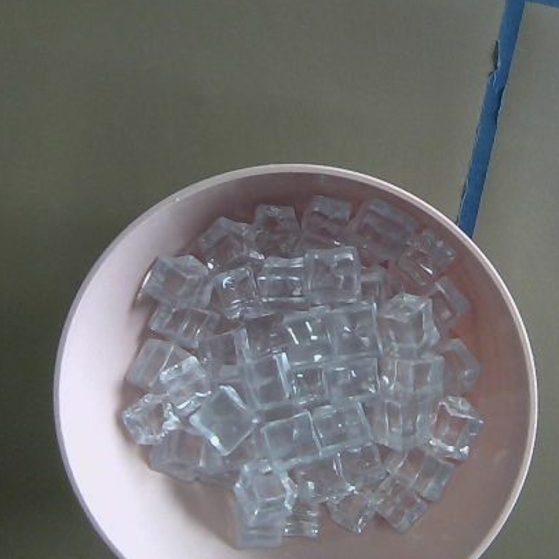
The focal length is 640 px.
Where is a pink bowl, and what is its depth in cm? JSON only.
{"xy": [165, 526], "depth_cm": 30.3}
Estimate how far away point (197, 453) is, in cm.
31.1
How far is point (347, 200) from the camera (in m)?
0.300
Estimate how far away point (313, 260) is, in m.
0.304
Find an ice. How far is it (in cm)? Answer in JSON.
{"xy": [459, 426], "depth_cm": 31.0}
